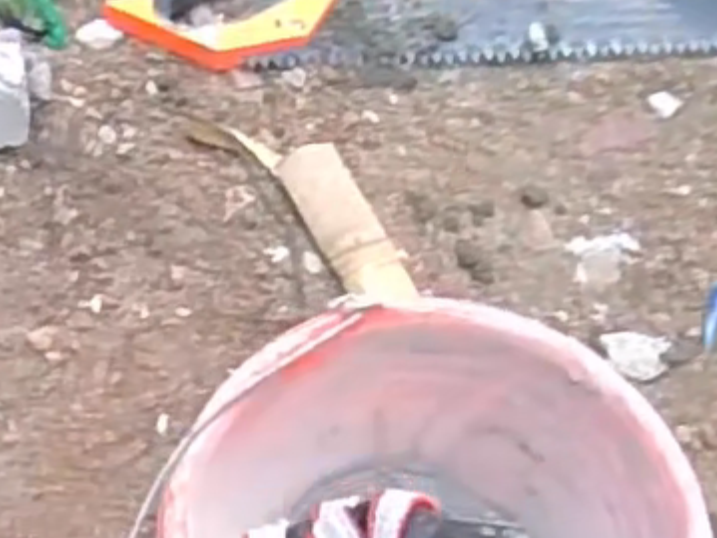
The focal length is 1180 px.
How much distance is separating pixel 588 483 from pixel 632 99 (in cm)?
36.2

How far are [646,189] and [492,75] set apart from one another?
5.31 inches

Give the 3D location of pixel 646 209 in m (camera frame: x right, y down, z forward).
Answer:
(0.193, -0.040, 0.817)

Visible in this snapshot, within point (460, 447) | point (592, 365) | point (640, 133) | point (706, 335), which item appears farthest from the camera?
point (640, 133)

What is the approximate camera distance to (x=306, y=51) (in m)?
0.84

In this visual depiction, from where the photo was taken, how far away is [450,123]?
831mm

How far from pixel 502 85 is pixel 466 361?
304 millimetres

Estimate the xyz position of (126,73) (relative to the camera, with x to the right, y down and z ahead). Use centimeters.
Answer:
(-16.4, -13.9, 82.7)

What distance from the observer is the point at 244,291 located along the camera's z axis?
746 millimetres

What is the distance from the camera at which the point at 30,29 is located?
2.707 ft

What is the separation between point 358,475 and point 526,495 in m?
0.10

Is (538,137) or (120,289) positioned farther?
(538,137)

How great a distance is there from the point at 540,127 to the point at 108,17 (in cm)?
31.7

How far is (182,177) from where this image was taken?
0.78m

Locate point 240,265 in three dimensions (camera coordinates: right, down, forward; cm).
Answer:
(-7.6, -0.3, 75.4)

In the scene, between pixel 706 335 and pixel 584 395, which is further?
pixel 706 335

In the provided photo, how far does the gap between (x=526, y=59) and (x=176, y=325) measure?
327mm

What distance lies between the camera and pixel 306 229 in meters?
0.77

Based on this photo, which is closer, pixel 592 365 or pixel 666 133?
pixel 592 365

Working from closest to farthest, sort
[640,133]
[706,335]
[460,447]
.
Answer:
[460,447] → [706,335] → [640,133]

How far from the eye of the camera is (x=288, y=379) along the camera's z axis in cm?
56.6

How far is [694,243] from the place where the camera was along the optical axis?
2.646 ft

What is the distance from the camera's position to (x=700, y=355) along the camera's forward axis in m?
0.76
